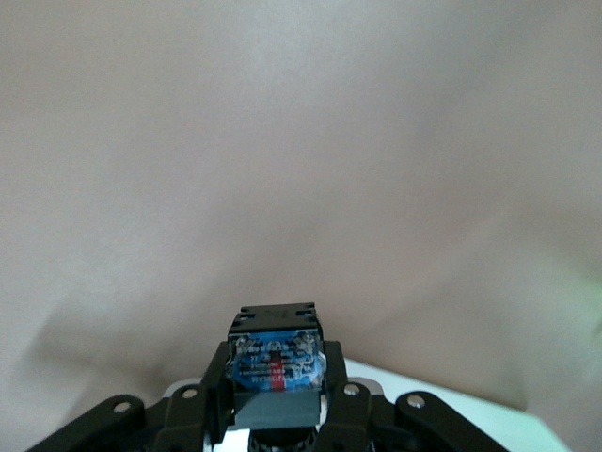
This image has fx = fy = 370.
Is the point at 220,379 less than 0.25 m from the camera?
yes
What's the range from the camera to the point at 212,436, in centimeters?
The z-distance from the camera to the point at 212,436 is 11.7 cm.
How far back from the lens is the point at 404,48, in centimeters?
Seen from the camera, the point at 404,48 lies at a depth of 40.9 cm.
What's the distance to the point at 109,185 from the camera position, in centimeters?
The range from the camera to the point at 109,185 is 42.4 cm.
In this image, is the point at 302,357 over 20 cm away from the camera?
no
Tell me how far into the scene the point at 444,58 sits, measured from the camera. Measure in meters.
Along the camera's viewing axis, the point at 444,58 is 0.416 m out.
